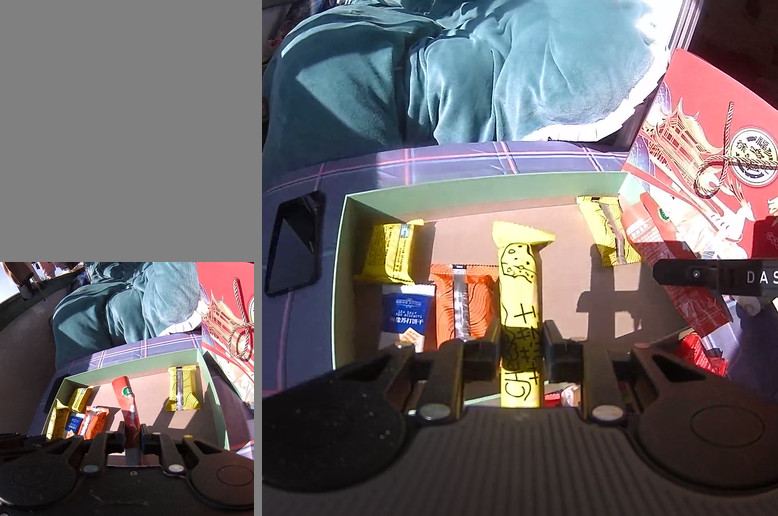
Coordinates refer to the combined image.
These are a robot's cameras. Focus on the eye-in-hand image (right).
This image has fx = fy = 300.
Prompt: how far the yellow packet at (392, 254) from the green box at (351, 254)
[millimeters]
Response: 46 mm

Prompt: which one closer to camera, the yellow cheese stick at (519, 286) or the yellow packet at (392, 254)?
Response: the yellow cheese stick

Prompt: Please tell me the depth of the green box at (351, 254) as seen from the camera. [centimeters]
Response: 26.9 cm

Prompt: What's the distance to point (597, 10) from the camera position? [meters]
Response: 0.347 m

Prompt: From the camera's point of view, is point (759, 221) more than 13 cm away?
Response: yes

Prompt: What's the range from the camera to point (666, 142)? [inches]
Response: 14.0 in

